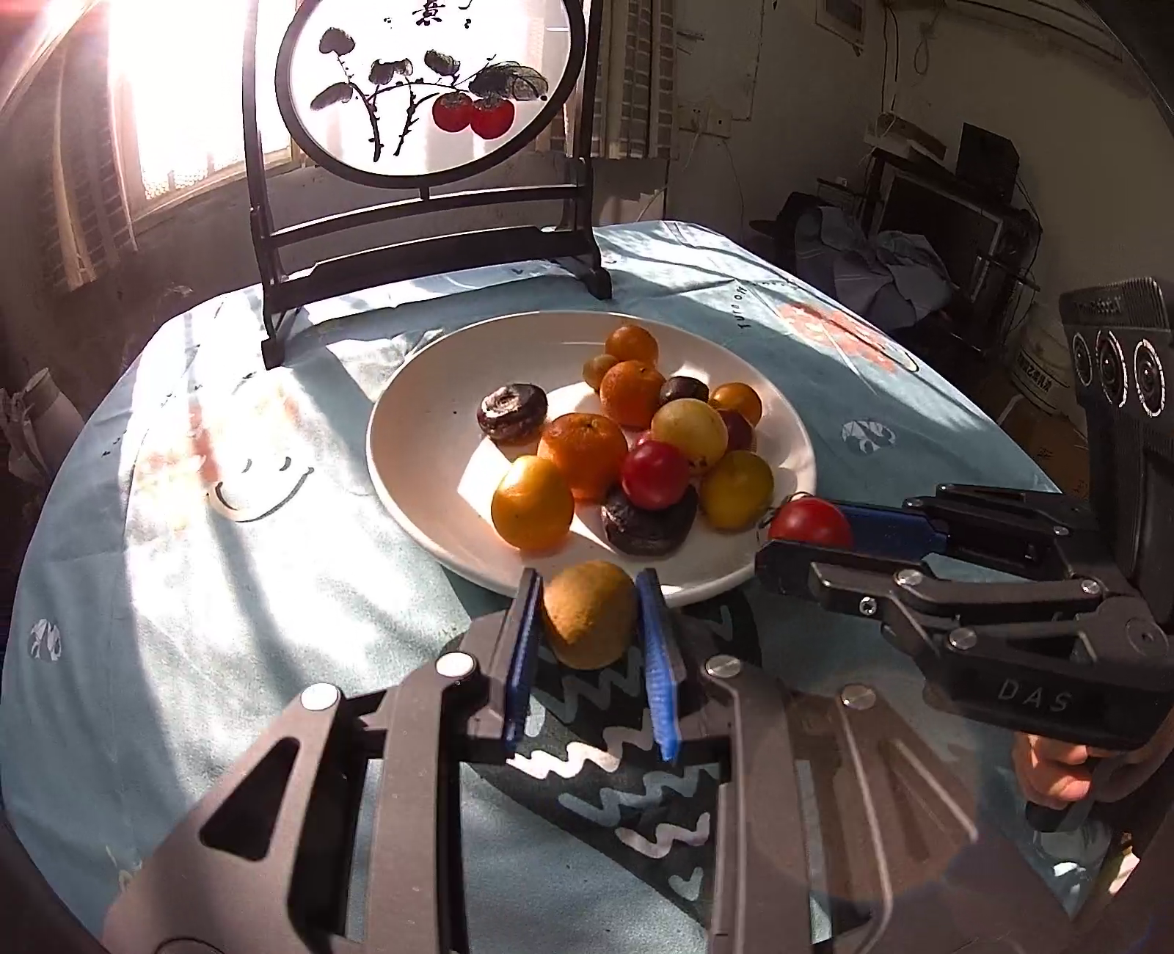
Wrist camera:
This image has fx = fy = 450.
Adding atmospheric haze in post, where far objects fade toward gray, which of the brown round fruit located at x=588, y=604 or the tomato located at x=654, y=475 would keep more of its original color?
The brown round fruit

Relative to the brown round fruit located at x=588, y=604, does the tomato located at x=654, y=475 belong to the background or the foreground of the shot?
The background

